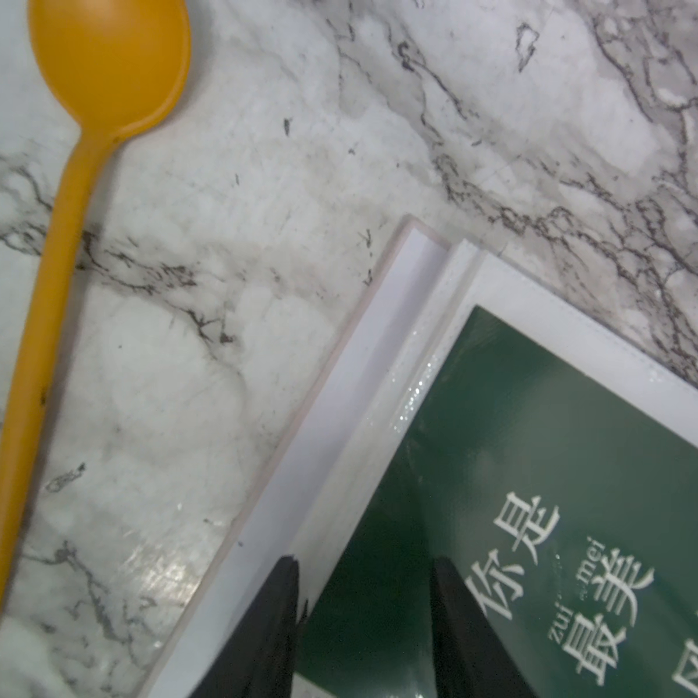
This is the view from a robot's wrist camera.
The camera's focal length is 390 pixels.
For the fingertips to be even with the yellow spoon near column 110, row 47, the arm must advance 6.3 cm.
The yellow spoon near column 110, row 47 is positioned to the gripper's left.
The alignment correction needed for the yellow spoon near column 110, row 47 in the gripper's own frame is 6.5 cm left and 10.9 cm up.
